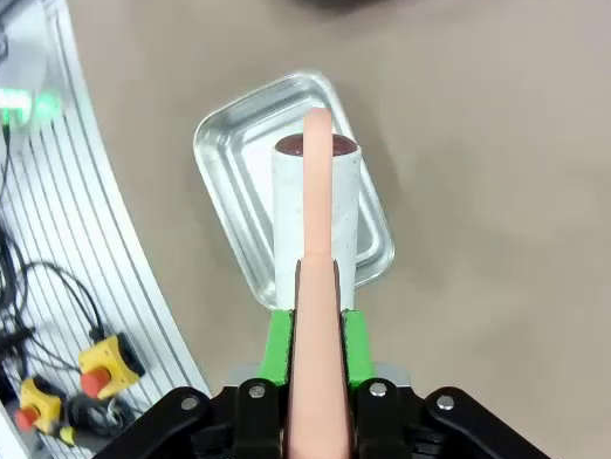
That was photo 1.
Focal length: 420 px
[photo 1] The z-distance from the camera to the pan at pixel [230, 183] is 16 inches.
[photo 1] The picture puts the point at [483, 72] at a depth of 14 inches.
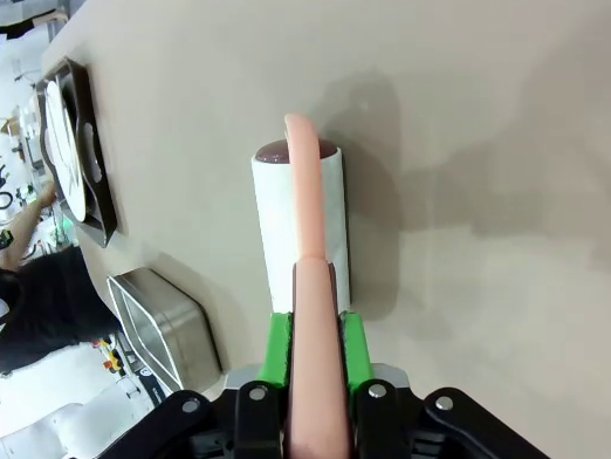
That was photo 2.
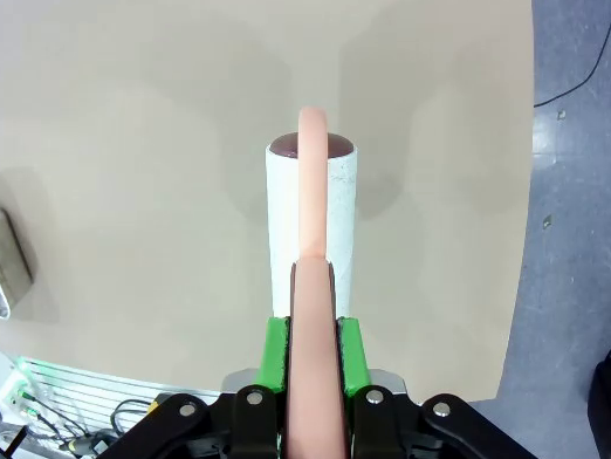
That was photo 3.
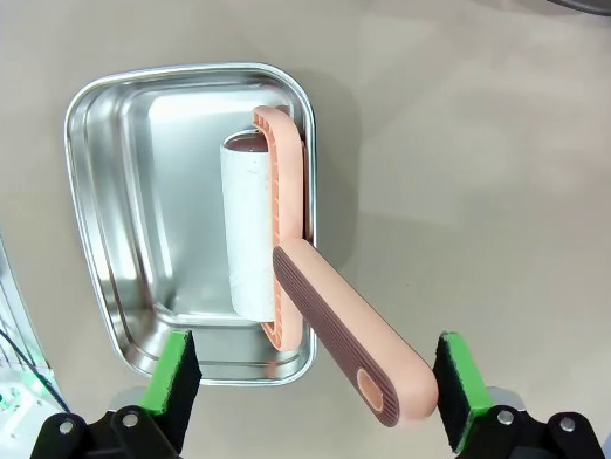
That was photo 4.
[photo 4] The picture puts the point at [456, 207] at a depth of 10 inches.
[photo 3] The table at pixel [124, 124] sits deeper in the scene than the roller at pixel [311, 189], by 7 inches.
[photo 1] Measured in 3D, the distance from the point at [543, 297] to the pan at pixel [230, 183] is 13 inches.
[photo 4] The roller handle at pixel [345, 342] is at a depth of 6 inches.
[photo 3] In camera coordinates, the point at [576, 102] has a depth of 39 inches.
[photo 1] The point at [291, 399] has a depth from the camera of 4 inches.
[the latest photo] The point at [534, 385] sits 13 inches from the camera.
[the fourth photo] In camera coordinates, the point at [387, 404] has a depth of 5 inches.
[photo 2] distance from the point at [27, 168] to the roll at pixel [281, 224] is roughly 176 inches
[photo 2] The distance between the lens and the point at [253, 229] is 12 inches.
